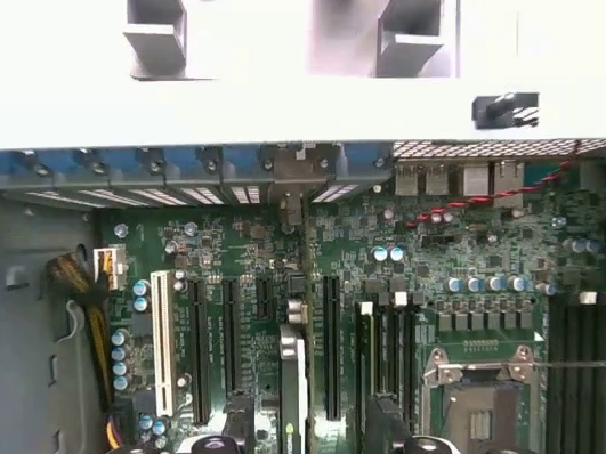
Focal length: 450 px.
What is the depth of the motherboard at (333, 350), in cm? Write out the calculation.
True span ~ 27.4 cm
Edge pixels: (115, 378), (549, 324)
Apparent span = sqrt((549 - 115)**2 + (378 - 324)**2) = 437 px
Distance from the camera = focal length * true span / apparent span = 450 * 27.4 / 437 = 28.2 cm
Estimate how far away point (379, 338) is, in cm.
27.8
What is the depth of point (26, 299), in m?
0.195
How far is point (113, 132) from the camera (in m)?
0.120
